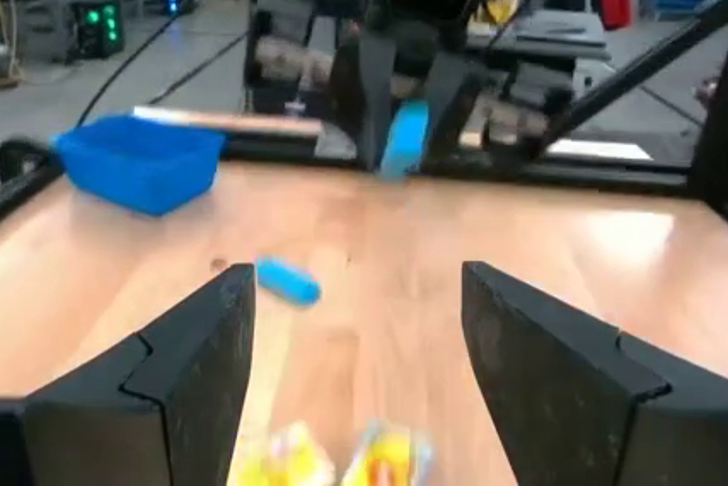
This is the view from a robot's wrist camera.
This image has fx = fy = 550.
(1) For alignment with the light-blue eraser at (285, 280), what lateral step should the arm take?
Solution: 2.5 centimetres to the left
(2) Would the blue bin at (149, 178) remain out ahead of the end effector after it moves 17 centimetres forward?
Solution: yes
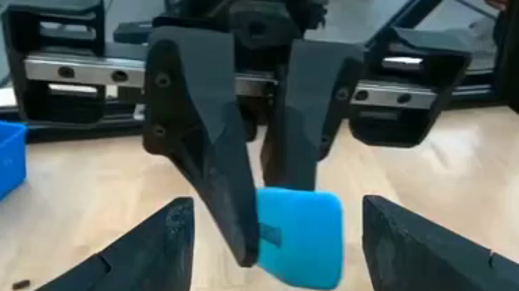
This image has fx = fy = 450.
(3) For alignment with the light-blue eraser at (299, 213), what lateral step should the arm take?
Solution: 0.4 centimetres to the right
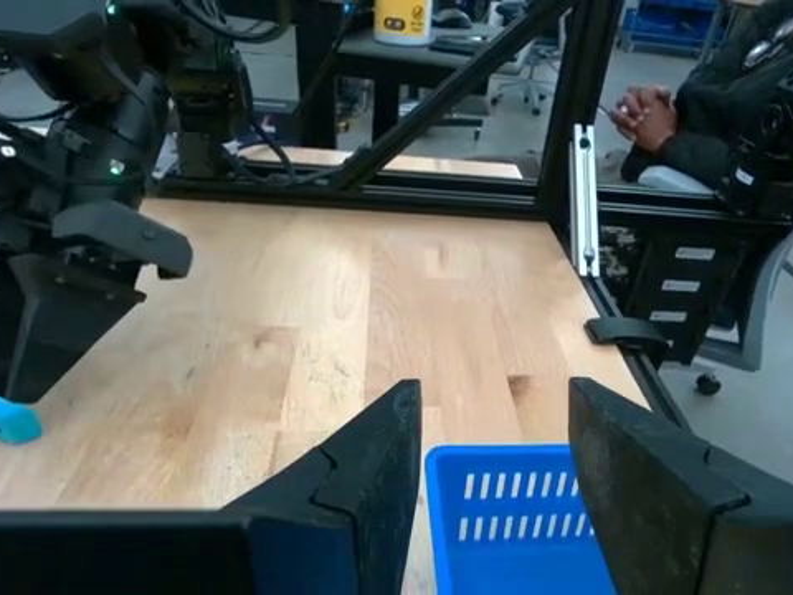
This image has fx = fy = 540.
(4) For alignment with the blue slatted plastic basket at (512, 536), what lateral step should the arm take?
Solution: 2.2 centimetres to the right
